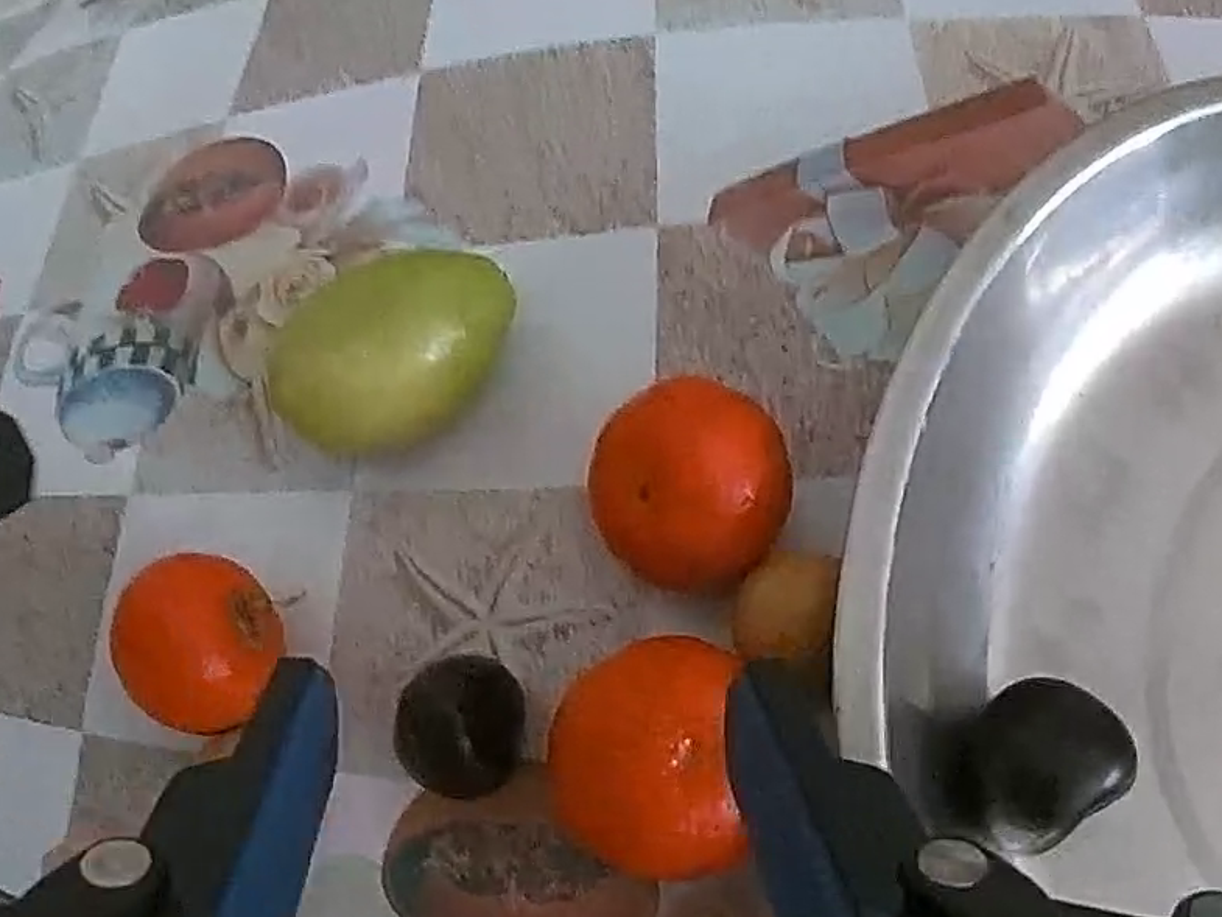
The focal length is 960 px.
Question: Pick the bigger one in real life: the small dark round fruit at (461,713) or the green mango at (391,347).
Answer: The green mango

Question: If the robot picked up the small dark round fruit at (461,713), which way would it have to carry it in the image to reach the green mango, down or up?
Answer: Up

Question: Which horizontal direction must the green mango itself travel to be centred in the picture?
Answer: Right

